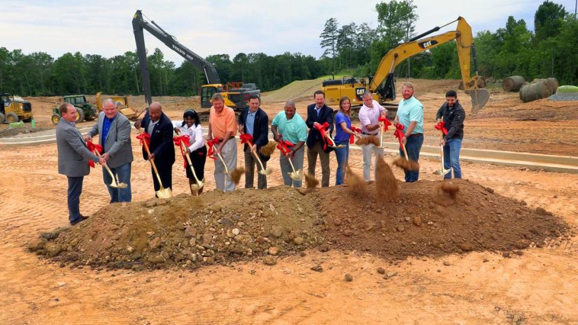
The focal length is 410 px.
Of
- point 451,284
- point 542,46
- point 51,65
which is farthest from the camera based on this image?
point 51,65

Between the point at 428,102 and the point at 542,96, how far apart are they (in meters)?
5.93

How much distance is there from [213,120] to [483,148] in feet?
24.6

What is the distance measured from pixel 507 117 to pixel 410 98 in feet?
38.9

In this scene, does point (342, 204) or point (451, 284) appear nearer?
point (451, 284)

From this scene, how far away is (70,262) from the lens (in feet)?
15.0

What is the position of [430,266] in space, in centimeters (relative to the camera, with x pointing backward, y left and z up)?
(-420, -145, -107)

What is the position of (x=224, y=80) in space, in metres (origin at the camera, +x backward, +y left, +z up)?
(-64.25, 10.20, 12.85)

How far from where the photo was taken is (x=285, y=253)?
456 centimetres

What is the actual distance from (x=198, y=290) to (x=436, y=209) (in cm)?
294

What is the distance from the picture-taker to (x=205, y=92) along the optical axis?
1919cm

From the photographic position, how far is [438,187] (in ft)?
17.0

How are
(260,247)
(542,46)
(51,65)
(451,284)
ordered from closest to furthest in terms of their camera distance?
(451,284) → (260,247) → (542,46) → (51,65)

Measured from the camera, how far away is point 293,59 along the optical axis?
69.4 m

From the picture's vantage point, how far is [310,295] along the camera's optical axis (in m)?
3.70

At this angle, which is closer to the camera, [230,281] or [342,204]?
[230,281]

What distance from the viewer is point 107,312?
3.55 m

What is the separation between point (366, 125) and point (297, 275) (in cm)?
298

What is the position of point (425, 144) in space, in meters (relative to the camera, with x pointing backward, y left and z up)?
(-11.27, -3.78, 0.51)

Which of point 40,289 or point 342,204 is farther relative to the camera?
point 342,204

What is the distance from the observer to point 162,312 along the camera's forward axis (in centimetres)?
352

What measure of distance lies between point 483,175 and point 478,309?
5.13 meters

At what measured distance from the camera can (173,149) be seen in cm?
581
